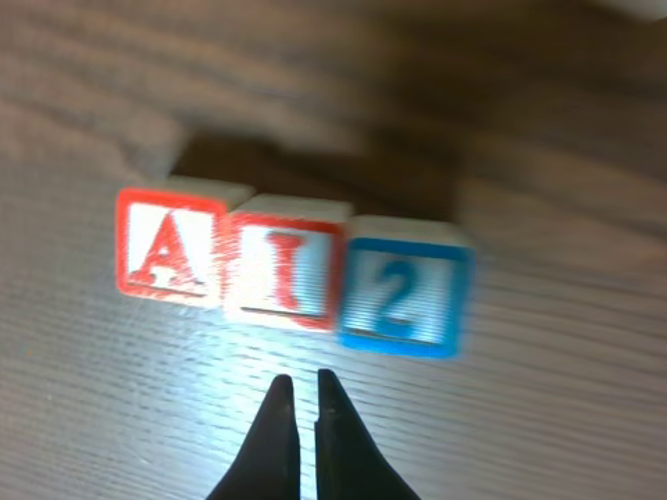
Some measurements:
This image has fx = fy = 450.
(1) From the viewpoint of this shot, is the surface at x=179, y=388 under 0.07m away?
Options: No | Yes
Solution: No
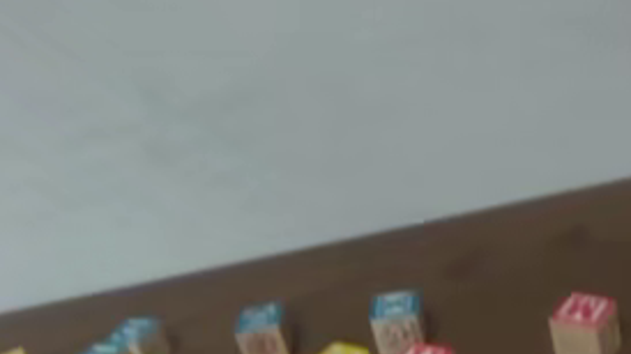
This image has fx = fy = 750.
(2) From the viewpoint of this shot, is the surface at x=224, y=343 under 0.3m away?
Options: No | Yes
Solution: No
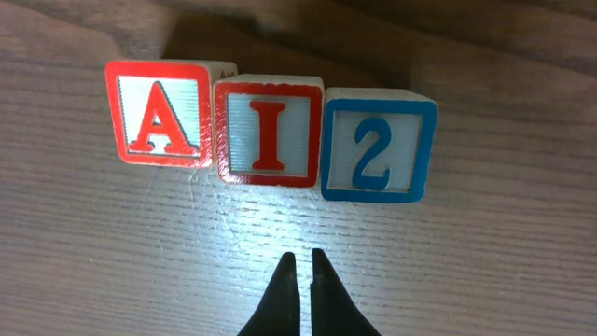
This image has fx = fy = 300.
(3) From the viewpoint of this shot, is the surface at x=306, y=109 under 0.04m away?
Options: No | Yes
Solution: No
